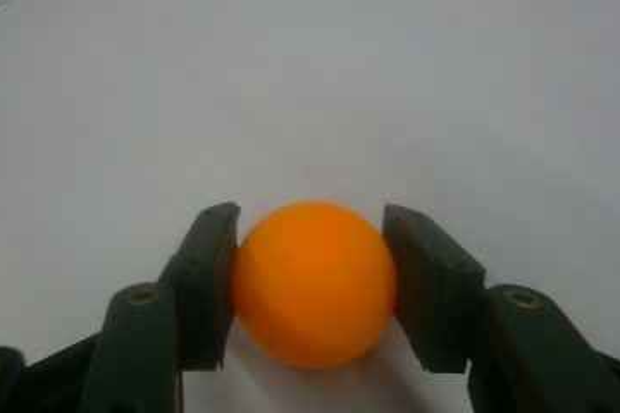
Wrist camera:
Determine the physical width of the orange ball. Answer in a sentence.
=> My estimate is 3.5 centimetres.
